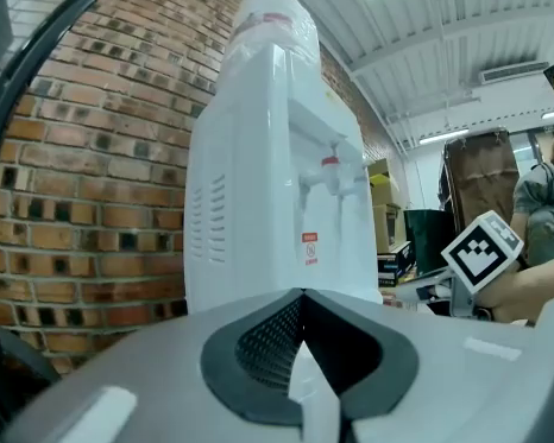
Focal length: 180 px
| camera range gap the spot at pixel x=425, y=255 over the dispenser seen at x=264, y=171 | 1.020 metres |
| camera range gap the spot at pixel x=451, y=99 over the spot at pixel x=234, y=68 | 1.644 metres |
| camera range gap the spot at pixel x=392, y=65 over the spot at pixel x=423, y=263 | 0.520 metres |
